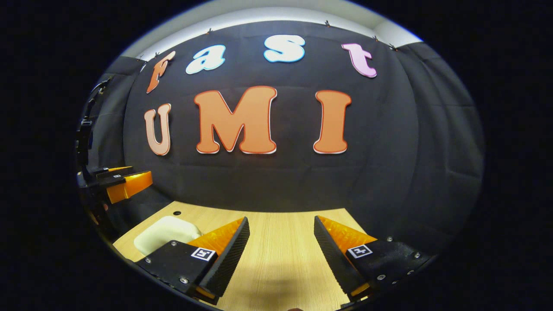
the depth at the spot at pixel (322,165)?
The spot at pixel (322,165) sits about 23.9 in away.
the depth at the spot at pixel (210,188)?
The spot at pixel (210,188) sits about 25.4 in away.
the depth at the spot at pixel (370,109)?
The spot at pixel (370,109) sits about 20.8 in away.
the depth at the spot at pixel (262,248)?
The spot at pixel (262,248) sits about 17.3 in away.
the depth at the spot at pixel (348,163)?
The spot at pixel (348,163) sits about 24.0 in away.
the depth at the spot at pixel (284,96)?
The spot at pixel (284,96) sits about 20.1 in away.
